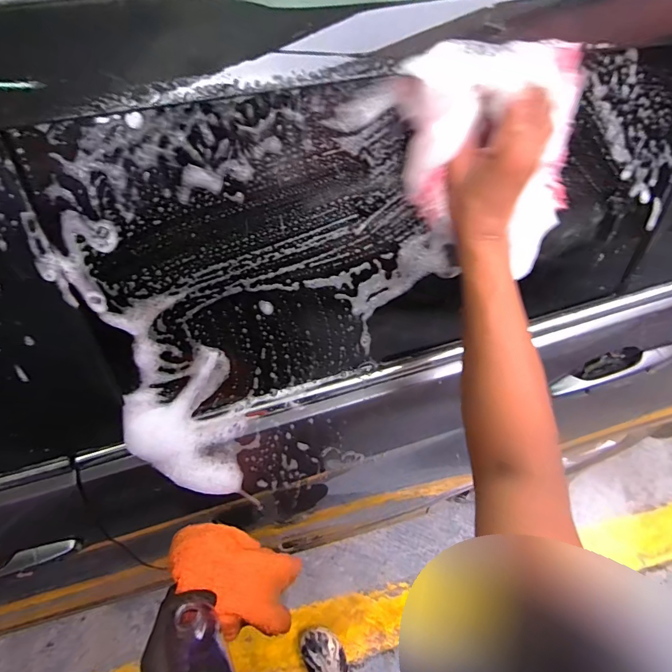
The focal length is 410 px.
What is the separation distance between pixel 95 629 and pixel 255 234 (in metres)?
1.630

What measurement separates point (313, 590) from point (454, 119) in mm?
1551

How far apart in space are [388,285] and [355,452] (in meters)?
0.279

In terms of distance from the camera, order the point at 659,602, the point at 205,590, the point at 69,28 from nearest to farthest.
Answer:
the point at 69,28
the point at 205,590
the point at 659,602

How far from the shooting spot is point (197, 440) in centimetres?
54.9

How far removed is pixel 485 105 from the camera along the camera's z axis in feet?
1.179

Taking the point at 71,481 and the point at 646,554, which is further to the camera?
the point at 646,554

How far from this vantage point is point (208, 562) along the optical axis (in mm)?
447

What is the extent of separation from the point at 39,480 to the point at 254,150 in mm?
506

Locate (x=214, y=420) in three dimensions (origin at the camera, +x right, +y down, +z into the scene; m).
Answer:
(-0.164, 0.114, 0.551)

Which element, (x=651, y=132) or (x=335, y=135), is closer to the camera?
(x=335, y=135)

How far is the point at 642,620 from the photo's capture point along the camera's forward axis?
157.7 cm

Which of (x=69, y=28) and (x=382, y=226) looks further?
(x=382, y=226)

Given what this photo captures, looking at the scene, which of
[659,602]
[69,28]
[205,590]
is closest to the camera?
[69,28]

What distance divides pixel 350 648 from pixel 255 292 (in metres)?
1.406

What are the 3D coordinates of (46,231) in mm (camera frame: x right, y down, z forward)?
(-257, -93, 363)

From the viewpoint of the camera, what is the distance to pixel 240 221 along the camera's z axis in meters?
0.405

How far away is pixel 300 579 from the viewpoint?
144.3 cm

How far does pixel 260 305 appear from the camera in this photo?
1.532ft

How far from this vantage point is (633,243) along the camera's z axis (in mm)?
569

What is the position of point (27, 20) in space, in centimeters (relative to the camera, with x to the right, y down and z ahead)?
(-22.1, -22.6, 29.2)

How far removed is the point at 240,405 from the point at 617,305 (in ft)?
1.927

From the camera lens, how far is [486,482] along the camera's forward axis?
15.57 inches
